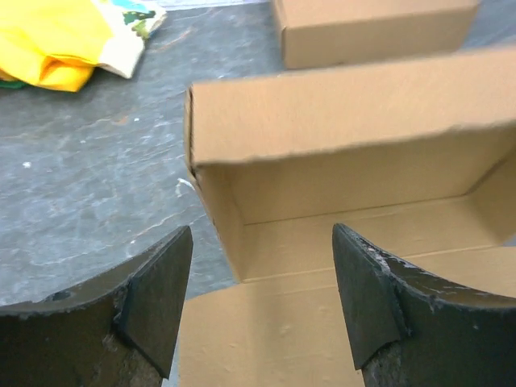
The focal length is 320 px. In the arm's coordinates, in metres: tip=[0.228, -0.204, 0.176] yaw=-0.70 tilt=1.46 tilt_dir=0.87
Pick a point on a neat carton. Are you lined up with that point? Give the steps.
Neat carton: pixel (347, 167)
Going straight down, the gripper lands at: (260, 311)
Error right in the image ~ 0.069 m
Error up in the image ~ 0.088 m
Image right, in the arm's axes = (cos(yaw), sin(yaw)) = (cos(-0.70), sin(-0.70)) = (0.765, -0.644)
Image up, in the arm's axes = (-sin(yaw), cos(yaw)) = (0.644, 0.765)
Move = error right * image right + error up * image up = 0.069 * (0.765, -0.644) + 0.088 * (0.644, 0.765) = (0.109, 0.023) m
New position = tip + move = (0.228, -0.204) + (0.109, 0.023) = (0.337, -0.181) m
Distance to move = sqrt(0.109**2 + 0.023**2) = 0.111 m
Lined up (within 0.02 m)? 0.111 >= 0.02, so no
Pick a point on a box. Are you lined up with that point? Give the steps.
Box: pixel (328, 32)
Going straight down, the gripper lands at: (260, 311)
Error right in the image ~ 0.091 m
Error up in the image ~ 0.336 m
Image right, in the arm's axes = (cos(yaw), sin(yaw)) = (cos(-0.70), sin(-0.70)) = (0.765, -0.644)
Image up, in the arm's axes = (-sin(yaw), cos(yaw)) = (0.644, 0.765)
Move = error right * image right + error up * image up = 0.091 * (0.765, -0.644) + 0.336 * (0.644, 0.765) = (0.286, 0.198) m
New position = tip + move = (0.228, -0.204) + (0.286, 0.198) = (0.514, -0.006) m
Distance to move = sqrt(0.286**2 + 0.198**2) = 0.348 m
Lined up (within 0.02 m)? 0.348 >= 0.02, so no
